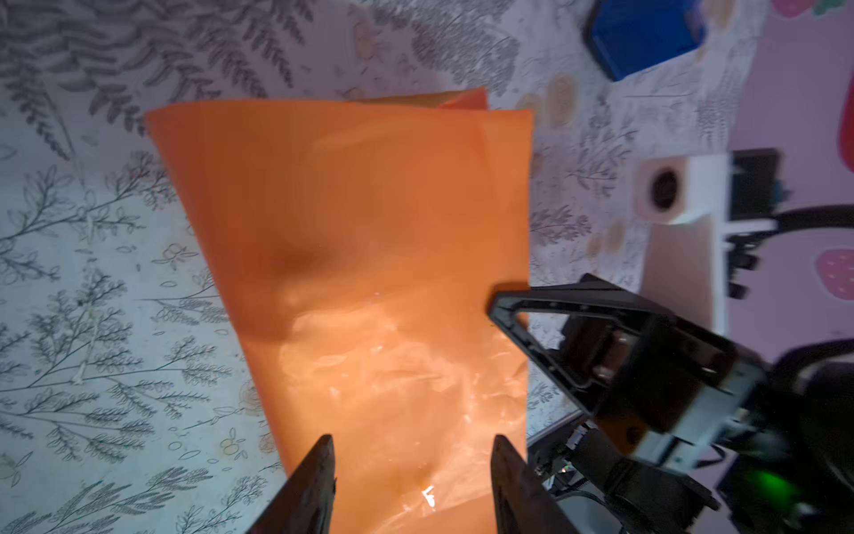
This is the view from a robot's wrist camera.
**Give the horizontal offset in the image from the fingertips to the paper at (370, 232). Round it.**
2 cm left or so.

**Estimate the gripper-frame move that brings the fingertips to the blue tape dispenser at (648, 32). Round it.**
Go 17 cm right, 14 cm up and 21 cm forward.

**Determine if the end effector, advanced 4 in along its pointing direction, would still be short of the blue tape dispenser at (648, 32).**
yes

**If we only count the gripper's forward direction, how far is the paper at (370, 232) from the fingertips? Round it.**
6 cm from the fingertips.

